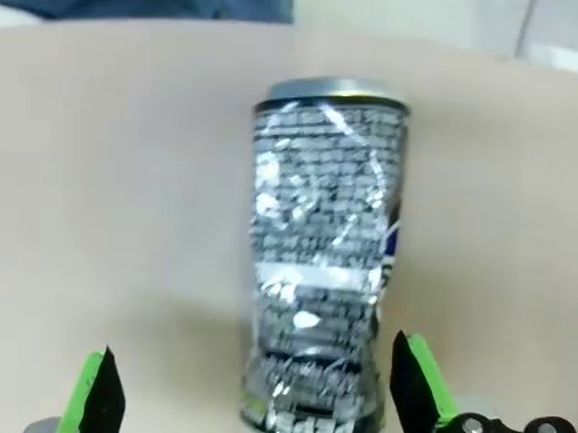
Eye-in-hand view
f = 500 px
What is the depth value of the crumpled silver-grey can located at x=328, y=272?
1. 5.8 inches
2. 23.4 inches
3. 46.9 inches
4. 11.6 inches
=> 1
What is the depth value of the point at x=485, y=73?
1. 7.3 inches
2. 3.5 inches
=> 1
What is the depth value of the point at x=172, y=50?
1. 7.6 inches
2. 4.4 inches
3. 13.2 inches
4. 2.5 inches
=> 1
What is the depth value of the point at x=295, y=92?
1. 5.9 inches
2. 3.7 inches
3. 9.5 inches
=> 1
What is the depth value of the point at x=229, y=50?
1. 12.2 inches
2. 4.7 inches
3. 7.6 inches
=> 3
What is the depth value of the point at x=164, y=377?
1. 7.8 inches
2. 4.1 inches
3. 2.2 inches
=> 1
